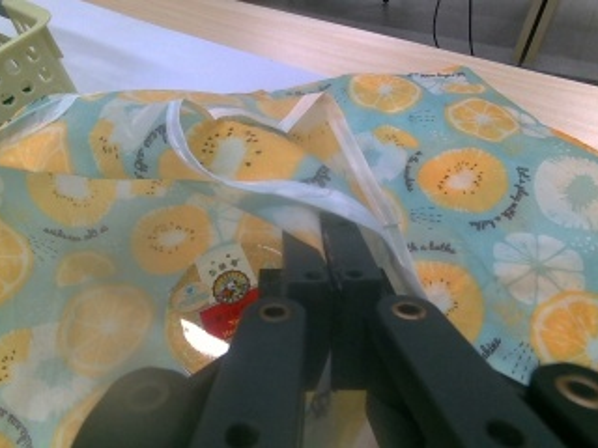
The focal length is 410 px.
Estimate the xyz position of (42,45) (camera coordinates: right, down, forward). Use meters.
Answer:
(-0.163, -0.114, 0.248)

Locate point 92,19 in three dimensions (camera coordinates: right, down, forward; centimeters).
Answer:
(-21.8, -21.6, 41.5)

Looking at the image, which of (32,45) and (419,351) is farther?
(32,45)

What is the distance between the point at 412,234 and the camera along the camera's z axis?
215 mm

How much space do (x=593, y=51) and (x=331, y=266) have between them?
5.296 feet

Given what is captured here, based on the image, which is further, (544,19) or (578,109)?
(544,19)

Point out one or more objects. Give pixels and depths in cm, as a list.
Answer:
- small round packet [225, 290]: 18.2 cm

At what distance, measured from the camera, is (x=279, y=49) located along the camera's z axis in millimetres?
379

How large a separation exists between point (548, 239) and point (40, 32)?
0.314 m

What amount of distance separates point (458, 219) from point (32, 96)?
27.7cm

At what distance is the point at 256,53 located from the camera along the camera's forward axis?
14.87 inches

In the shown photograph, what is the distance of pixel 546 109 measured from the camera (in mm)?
306

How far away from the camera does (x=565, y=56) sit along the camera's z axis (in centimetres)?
130.4

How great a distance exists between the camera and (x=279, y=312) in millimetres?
73

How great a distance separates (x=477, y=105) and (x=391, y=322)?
0.246 metres

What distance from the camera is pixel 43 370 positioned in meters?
0.182

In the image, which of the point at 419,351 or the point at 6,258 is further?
the point at 6,258

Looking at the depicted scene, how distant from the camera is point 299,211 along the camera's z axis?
122 millimetres
